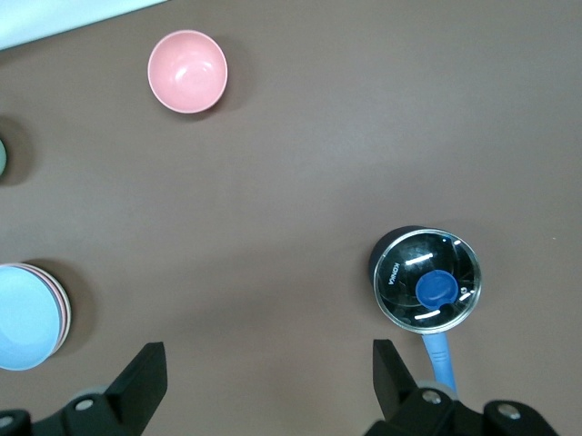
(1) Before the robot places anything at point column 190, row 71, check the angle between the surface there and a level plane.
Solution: 2°
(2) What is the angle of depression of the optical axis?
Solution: 84°
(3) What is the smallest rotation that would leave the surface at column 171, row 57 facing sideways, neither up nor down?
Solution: 62°
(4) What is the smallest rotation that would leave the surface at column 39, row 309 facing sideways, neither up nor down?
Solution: 86°
